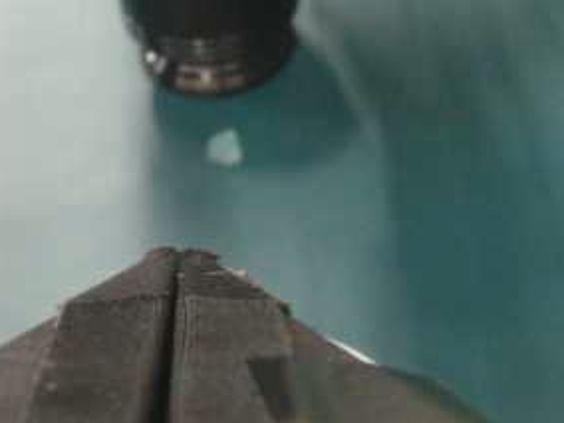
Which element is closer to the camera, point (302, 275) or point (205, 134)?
point (302, 275)

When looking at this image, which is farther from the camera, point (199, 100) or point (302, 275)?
point (199, 100)

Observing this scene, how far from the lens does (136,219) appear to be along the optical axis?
1.503 ft

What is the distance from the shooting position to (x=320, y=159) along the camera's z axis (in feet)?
1.539

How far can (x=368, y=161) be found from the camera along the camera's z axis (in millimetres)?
466

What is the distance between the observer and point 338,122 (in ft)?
1.581

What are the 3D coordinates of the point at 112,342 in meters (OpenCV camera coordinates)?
(-0.012, 0.010, 0.090)

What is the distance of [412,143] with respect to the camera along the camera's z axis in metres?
0.471

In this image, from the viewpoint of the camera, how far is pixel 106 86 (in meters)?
0.508

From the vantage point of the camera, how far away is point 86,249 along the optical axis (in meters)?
0.450

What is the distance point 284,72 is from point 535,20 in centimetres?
10.4

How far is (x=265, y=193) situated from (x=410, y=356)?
0.091m

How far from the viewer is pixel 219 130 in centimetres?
48.5

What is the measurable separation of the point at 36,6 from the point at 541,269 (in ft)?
0.834

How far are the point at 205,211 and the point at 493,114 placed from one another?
11.6 cm

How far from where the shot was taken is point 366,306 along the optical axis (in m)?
0.421

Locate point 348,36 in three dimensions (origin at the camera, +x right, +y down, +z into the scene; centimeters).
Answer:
(2.7, -7.1, 51.4)

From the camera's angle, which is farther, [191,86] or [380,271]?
[191,86]

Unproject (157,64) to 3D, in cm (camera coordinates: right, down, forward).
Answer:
(-4.9, -5.9, 50.0)

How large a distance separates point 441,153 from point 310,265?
0.070 metres

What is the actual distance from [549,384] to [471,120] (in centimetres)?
12.2
